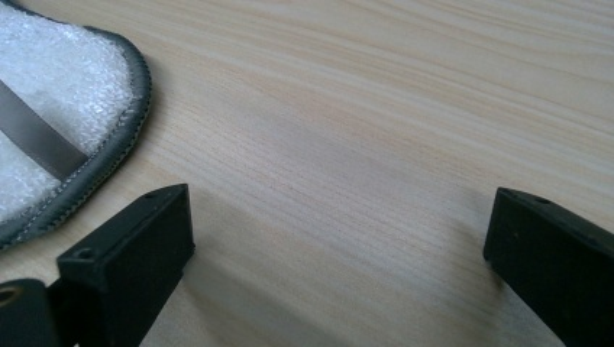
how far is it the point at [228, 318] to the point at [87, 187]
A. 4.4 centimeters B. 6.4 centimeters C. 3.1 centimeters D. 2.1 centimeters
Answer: B.
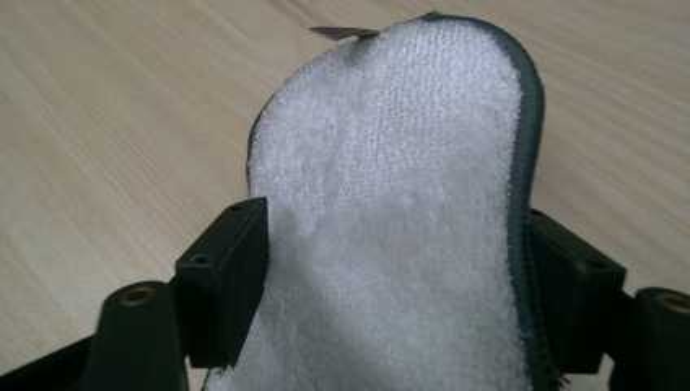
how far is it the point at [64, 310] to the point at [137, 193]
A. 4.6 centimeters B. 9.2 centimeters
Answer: A.
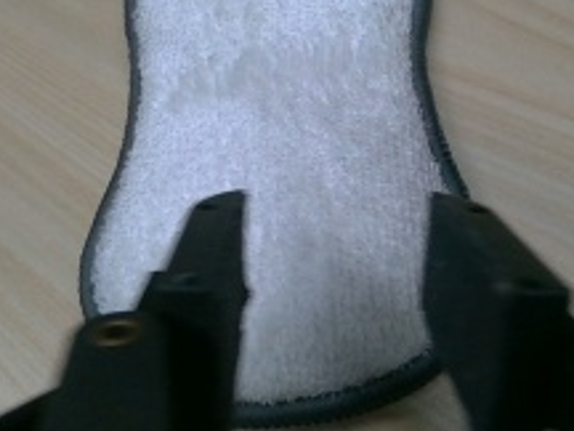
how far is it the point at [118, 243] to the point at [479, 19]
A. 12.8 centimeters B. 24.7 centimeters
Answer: A.
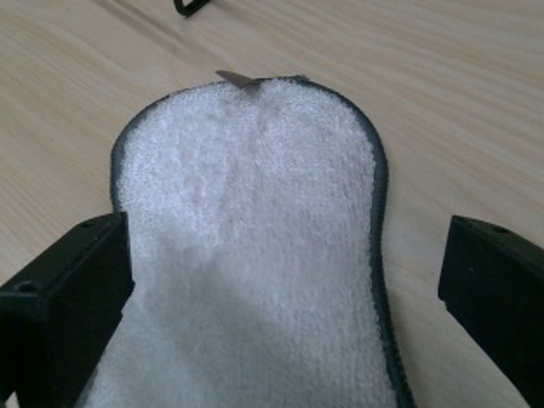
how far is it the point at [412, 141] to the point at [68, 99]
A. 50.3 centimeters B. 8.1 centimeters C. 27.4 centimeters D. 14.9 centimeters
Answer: D.
